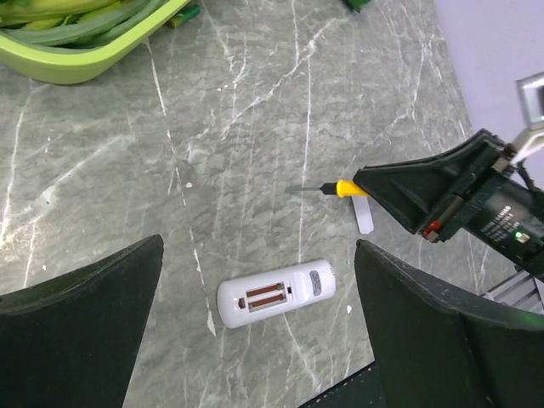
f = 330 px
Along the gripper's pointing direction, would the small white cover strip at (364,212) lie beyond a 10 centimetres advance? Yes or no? yes
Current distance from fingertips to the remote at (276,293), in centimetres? approximately 21 centimetres
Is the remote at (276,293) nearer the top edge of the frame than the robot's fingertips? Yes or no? no
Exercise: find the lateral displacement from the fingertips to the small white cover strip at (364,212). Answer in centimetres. right 13 centimetres
